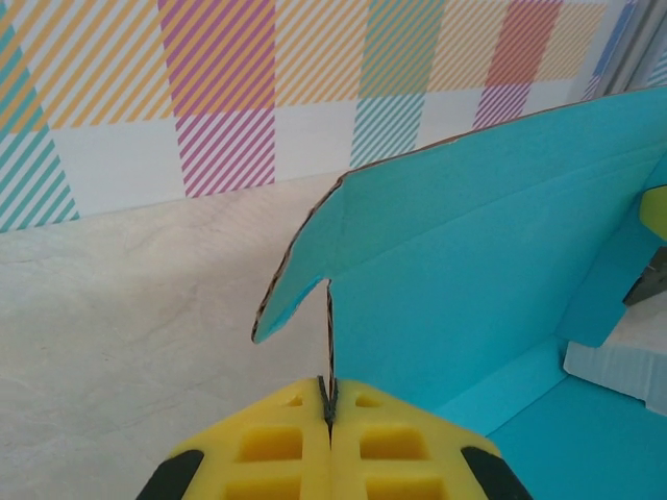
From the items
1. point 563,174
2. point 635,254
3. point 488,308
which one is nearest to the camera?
point 563,174

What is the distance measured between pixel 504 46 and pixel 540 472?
0.433 meters

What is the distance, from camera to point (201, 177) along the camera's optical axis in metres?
0.371

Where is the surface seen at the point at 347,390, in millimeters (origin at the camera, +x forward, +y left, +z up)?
(83, -4, -28)

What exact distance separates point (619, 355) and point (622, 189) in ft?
0.386

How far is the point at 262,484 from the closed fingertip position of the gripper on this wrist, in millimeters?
38

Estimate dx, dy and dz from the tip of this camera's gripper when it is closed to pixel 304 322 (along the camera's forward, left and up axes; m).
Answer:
(0.180, 0.016, -0.012)

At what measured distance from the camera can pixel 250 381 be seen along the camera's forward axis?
23.5cm

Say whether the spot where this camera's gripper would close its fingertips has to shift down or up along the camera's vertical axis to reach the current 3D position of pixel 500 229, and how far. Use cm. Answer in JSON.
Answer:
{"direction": "up", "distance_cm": 4.3}

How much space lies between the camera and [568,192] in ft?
0.513

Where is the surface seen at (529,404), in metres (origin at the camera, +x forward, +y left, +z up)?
(0.239, -0.119, -0.091)

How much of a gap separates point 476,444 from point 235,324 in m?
0.221

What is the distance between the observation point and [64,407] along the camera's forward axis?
0.212m

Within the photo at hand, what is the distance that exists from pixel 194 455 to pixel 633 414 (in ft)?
0.890

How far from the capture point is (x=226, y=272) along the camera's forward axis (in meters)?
0.304

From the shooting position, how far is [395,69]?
1.324ft

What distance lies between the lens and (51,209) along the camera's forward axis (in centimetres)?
32.5

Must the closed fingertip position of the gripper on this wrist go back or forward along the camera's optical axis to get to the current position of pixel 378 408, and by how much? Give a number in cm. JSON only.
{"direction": "back", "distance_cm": 1.8}

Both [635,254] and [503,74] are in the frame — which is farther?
[503,74]

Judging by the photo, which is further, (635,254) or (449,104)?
(449,104)

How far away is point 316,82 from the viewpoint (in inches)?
14.61

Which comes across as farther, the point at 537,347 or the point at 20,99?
the point at 20,99

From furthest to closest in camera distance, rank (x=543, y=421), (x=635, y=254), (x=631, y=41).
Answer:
(x=631, y=41)
(x=543, y=421)
(x=635, y=254)

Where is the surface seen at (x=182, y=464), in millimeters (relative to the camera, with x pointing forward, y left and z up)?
(58, 21, -31)

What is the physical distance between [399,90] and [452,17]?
8.4 centimetres

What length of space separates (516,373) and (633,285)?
0.076 m

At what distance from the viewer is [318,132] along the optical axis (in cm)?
40.3
